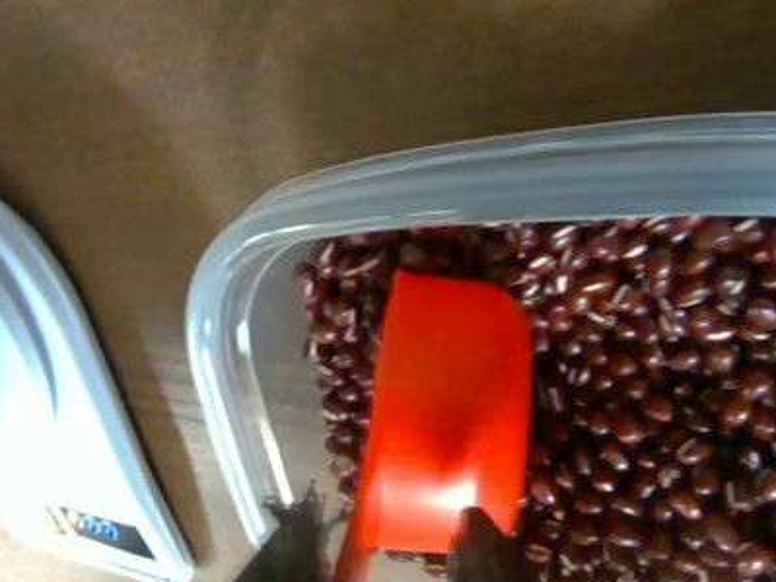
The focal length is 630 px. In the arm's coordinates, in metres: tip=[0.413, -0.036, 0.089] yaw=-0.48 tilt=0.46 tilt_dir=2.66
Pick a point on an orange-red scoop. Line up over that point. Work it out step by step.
Orange-red scoop: at (450, 421)
Where the gripper would land: (439, 469)
Gap right in the image ≈ -0.001 m
Gap up in the image ≈ 0.005 m
Image right, in the arm's axes = (cos(yaw), sin(yaw)) = (cos(-0.48), sin(-0.48)) = (0.887, -0.462)
Image up, in the arm's axes = (-sin(yaw), cos(yaw)) = (0.462, 0.887)
Move = gap right × image right + gap up × image up = -0.001 × (0.887, -0.462) + 0.005 × (0.462, 0.887) = (0.001, 0.005) m
Target = tip + move = (0.413, -0.036) + (0.001, 0.005) = (0.414, -0.031) m
Distance to move = √(0.001² + 0.005²) = 0.005 m
Already lined up (within 0.02 m)? 0.005 < 0.02, so yes
